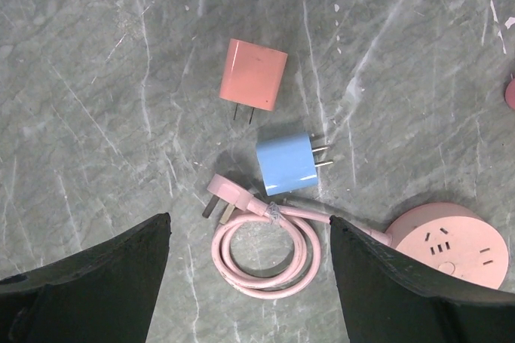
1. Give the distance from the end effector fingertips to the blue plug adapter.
10.8 centimetres
